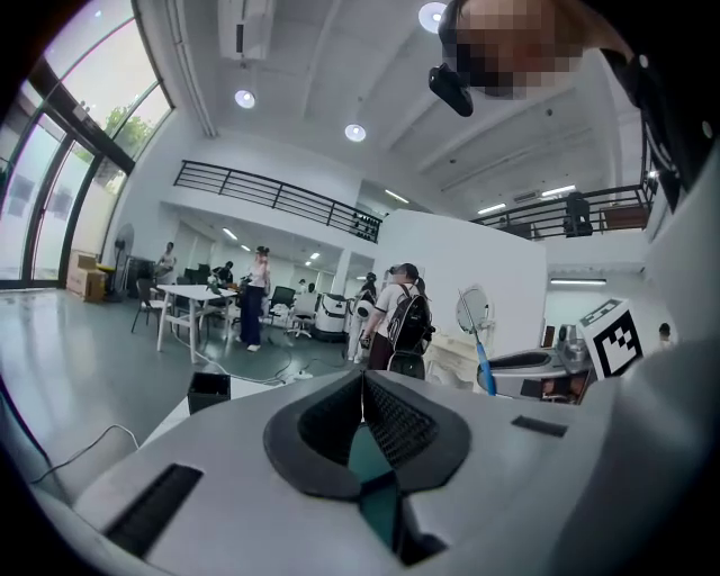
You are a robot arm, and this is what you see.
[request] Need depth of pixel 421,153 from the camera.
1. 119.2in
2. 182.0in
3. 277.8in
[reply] 2. 182.0in
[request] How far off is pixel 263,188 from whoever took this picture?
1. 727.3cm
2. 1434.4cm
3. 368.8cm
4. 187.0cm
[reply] 3. 368.8cm
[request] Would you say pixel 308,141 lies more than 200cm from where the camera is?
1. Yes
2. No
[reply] 1. Yes
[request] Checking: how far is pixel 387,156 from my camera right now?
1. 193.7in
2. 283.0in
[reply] 1. 193.7in
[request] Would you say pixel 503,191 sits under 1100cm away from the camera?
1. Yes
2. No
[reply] 1. Yes
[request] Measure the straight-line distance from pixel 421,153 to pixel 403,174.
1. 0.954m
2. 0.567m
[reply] 1. 0.954m
